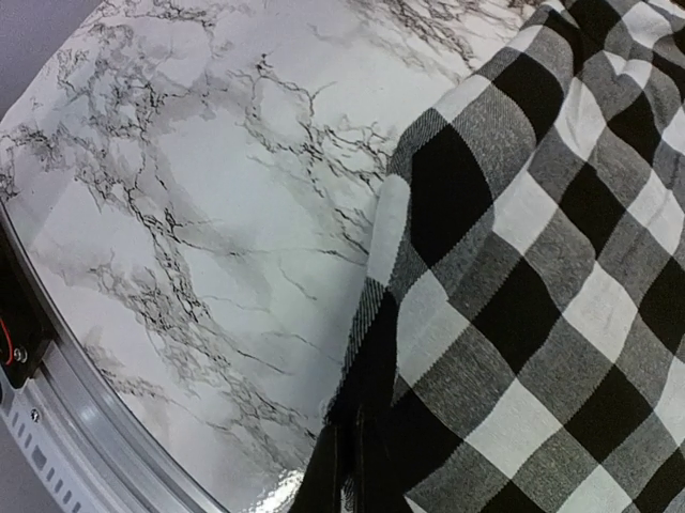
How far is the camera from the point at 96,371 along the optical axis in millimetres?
193

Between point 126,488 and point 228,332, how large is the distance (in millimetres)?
133

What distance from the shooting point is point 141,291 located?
0.197 meters

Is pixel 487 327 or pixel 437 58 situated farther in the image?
pixel 437 58

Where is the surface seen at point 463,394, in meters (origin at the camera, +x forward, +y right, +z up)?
(0.148, 0.058, -0.063)

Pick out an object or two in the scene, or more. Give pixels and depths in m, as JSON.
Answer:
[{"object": "table", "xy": [193, 214], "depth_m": 0.202}]

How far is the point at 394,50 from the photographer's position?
206 mm

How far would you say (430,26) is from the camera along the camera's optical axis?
20.7cm

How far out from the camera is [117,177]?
8.53 inches

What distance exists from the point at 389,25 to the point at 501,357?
211 millimetres

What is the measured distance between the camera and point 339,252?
186 mm

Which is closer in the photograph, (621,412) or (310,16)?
(621,412)

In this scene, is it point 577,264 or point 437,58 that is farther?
point 437,58

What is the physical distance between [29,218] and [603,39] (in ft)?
1.497

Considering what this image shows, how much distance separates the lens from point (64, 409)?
19.1cm

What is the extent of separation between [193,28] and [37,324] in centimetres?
24.8

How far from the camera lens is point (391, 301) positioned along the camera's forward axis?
131 mm

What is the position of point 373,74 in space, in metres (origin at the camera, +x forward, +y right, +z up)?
(0.204, 0.024, 0.108)
